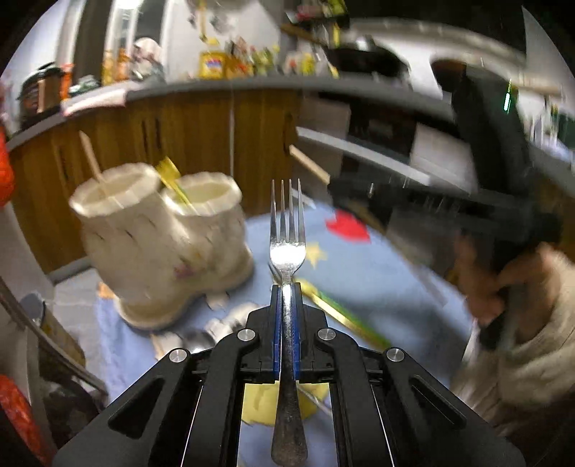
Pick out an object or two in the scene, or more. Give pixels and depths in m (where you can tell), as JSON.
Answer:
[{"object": "blue cloth", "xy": [377, 280], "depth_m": 0.292}, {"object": "yellow-green utensil", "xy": [173, 180], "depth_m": 0.211}, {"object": "cream two-cup utensil holder", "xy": [162, 244], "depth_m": 0.164}, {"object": "wooden chopstick", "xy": [92, 160]}, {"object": "metal fork", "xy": [288, 248], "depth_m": 0.157}]

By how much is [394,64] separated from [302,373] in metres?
0.913

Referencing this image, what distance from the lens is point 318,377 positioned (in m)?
0.067

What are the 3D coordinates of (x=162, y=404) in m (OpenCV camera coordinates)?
(-0.036, 0.048, 0.042)

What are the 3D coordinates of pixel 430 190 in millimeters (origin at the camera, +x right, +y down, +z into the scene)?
(73, -24, 94)

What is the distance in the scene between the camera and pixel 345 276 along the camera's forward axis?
29.5cm

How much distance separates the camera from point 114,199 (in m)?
0.118

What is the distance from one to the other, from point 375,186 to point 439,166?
0.371 metres

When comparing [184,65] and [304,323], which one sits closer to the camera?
[304,323]

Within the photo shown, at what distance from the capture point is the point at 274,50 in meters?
0.966

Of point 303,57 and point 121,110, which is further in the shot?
point 303,57

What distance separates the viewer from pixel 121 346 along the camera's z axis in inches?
6.53

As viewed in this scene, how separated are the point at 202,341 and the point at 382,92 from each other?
554 millimetres

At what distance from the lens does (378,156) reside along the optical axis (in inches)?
18.36

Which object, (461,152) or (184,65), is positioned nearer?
(461,152)

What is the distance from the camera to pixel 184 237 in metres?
0.185

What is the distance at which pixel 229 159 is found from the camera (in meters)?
1.089

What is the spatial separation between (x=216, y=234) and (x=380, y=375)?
0.178 meters
